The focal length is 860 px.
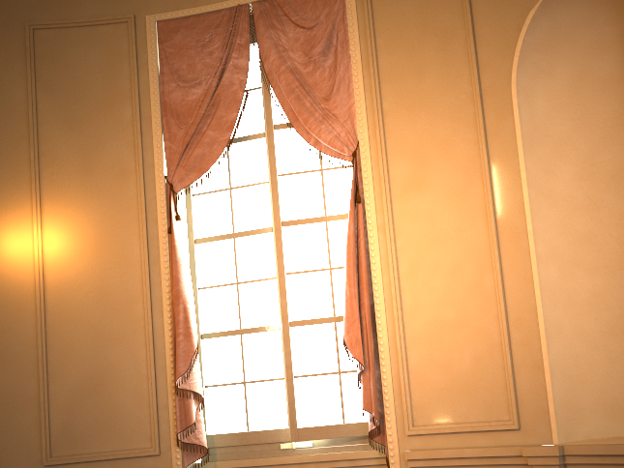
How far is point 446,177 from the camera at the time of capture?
4662 millimetres

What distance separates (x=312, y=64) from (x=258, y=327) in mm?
1656

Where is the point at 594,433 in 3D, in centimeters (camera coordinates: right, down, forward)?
(140, 99, 412)

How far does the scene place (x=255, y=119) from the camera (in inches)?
222

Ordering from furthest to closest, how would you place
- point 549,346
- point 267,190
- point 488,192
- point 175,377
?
point 267,190 > point 175,377 > point 488,192 > point 549,346

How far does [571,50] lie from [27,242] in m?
3.44

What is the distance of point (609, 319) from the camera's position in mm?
4222

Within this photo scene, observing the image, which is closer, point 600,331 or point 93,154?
point 600,331

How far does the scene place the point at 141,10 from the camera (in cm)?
574

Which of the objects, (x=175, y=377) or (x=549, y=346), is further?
(x=175, y=377)

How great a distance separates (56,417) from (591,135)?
3528 mm

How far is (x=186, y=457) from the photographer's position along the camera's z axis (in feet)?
17.0

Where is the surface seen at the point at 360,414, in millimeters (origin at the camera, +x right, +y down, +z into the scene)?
(287, 1070, 5040)

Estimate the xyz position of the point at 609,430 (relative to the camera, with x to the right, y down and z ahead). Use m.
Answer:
(1.48, 0.98, 4.12)

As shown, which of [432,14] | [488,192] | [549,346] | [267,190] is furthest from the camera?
[267,190]

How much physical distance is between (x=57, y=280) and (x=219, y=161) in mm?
1244

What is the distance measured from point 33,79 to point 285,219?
1875mm

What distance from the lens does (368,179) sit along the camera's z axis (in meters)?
4.98

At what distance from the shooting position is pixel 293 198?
5.35 metres

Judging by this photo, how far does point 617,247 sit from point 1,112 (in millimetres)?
3859

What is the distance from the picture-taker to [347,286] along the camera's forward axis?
4.88 m

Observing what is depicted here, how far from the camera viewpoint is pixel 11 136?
18.4ft

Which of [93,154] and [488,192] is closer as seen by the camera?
[488,192]
